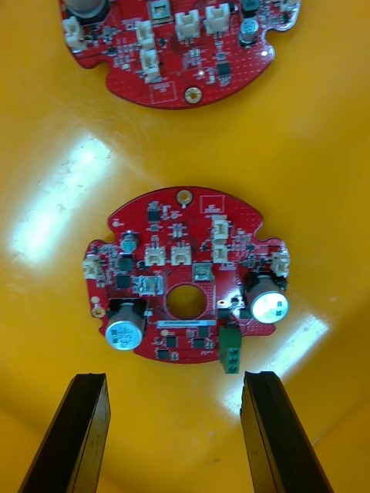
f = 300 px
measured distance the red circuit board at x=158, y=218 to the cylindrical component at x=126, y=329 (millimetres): 49
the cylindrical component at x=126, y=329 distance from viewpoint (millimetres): 128
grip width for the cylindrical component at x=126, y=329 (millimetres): 17
